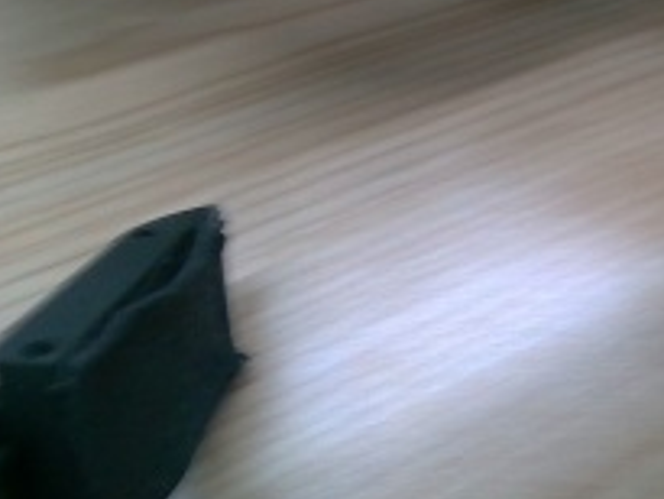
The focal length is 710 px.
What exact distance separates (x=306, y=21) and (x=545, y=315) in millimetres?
69

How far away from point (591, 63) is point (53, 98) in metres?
0.094

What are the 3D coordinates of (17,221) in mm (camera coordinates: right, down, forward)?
(-48, -4, 118)

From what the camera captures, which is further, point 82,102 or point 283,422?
point 82,102

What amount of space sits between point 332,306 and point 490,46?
0.057 meters

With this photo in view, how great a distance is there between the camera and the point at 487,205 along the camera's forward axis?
112mm

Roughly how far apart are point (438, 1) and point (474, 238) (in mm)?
50

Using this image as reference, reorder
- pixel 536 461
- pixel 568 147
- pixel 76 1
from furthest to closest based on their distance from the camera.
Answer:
1. pixel 76 1
2. pixel 568 147
3. pixel 536 461

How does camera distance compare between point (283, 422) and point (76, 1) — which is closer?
point (283, 422)

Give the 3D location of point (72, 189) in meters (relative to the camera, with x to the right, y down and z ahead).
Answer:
(-0.040, -0.010, 0.120)

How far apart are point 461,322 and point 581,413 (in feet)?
0.072

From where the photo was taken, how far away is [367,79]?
124mm

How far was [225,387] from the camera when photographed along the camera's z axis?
0.102 metres

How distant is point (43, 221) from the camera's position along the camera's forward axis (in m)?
0.117

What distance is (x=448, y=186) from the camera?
0.375 ft

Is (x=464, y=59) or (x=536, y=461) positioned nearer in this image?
(x=536, y=461)

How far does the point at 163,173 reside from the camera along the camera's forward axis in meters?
0.119

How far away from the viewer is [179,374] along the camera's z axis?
0.262ft

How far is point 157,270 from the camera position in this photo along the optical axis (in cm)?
8.1

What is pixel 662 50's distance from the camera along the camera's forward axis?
122 mm

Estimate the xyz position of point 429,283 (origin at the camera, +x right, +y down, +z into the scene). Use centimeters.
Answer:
(1.5, 0.5, 10.8)

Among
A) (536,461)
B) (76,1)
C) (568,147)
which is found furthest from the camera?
(76,1)

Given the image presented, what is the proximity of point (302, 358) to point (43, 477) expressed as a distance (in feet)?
0.141
